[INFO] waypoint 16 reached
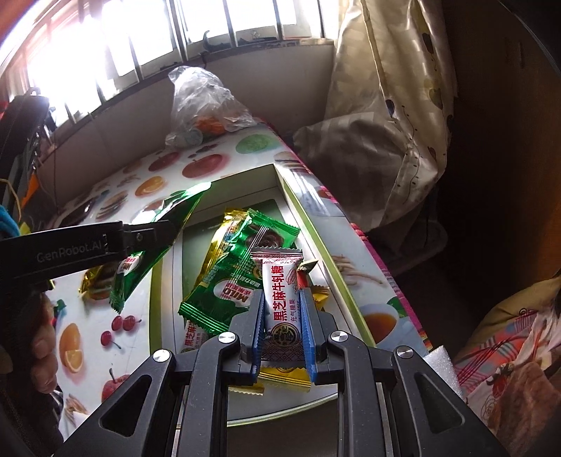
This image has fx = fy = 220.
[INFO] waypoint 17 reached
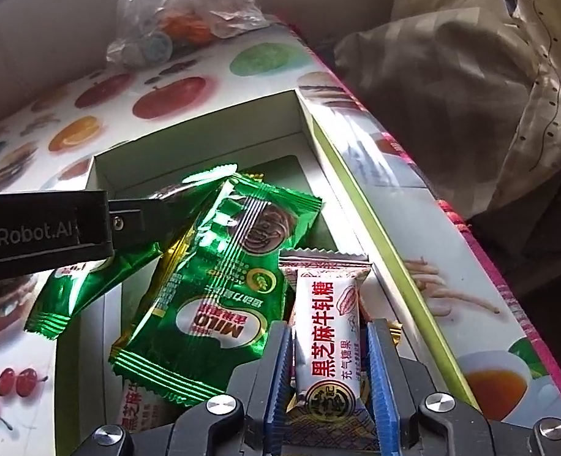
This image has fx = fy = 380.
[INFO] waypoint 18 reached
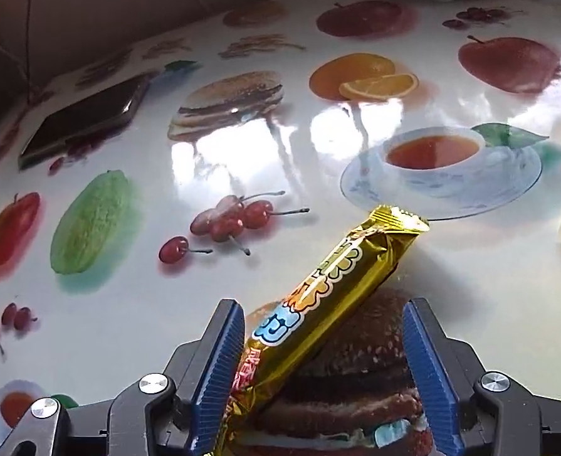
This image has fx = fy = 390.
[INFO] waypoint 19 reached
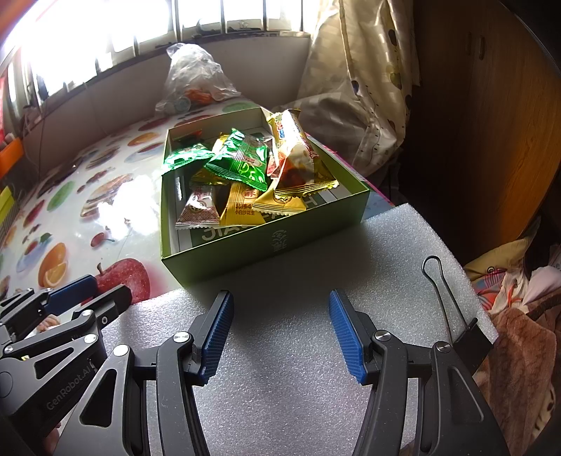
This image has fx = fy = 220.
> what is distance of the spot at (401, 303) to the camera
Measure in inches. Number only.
4.6
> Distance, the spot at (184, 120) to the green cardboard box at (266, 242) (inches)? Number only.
17.3
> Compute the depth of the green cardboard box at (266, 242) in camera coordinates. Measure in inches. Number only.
5.4
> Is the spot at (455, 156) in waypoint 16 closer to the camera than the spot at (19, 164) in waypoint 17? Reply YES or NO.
NO.
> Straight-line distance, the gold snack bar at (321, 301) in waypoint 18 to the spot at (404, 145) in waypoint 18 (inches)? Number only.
4.4
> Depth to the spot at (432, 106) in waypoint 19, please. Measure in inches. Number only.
19.2
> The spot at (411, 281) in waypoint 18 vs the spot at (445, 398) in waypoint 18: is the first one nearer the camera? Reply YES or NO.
NO.
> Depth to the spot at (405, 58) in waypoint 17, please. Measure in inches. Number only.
19.3
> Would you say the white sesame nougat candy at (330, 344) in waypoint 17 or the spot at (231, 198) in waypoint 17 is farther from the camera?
spot at (231, 198) in waypoint 17
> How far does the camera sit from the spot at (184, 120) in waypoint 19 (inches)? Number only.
16.0
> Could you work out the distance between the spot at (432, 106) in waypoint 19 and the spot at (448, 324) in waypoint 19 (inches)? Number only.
29.6
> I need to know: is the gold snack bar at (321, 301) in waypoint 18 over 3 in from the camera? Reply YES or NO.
YES.
